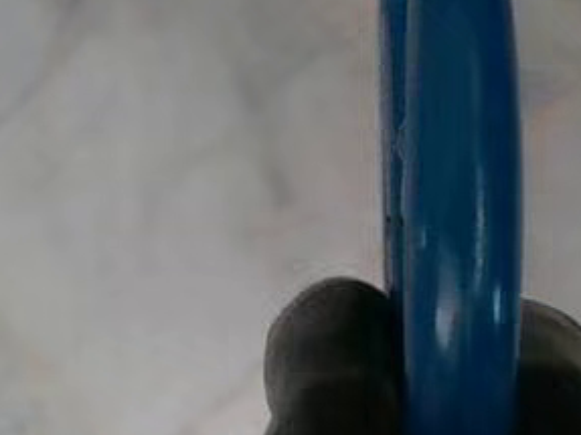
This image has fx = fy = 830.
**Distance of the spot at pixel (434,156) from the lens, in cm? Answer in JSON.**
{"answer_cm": 6.4}

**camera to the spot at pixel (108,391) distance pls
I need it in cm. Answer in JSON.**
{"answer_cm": 71.7}

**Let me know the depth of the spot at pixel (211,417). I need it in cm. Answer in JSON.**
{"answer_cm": 69.1}

